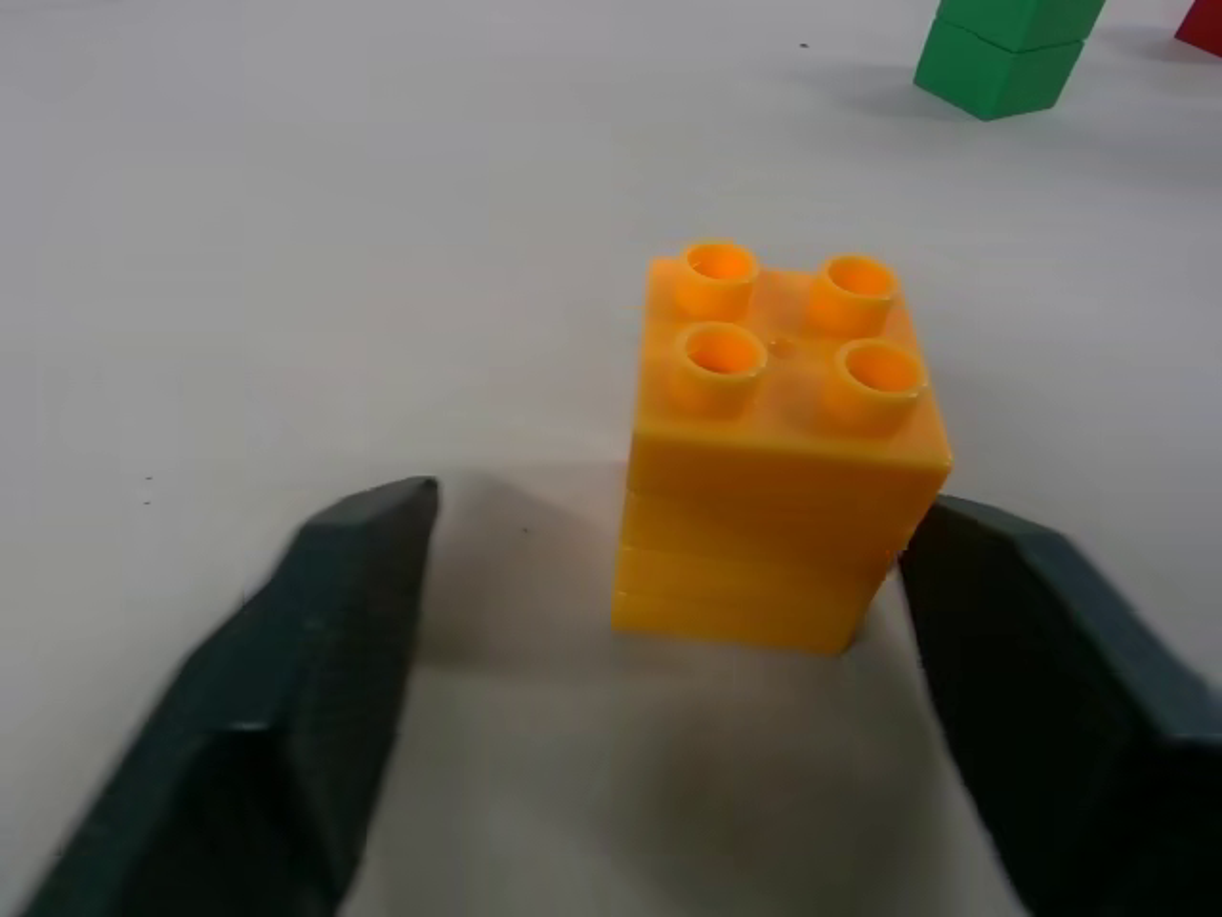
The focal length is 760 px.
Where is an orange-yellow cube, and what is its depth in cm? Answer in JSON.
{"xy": [783, 459], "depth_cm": 7.4}
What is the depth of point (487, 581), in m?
0.102
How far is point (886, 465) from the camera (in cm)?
7.3
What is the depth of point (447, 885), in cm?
7.6
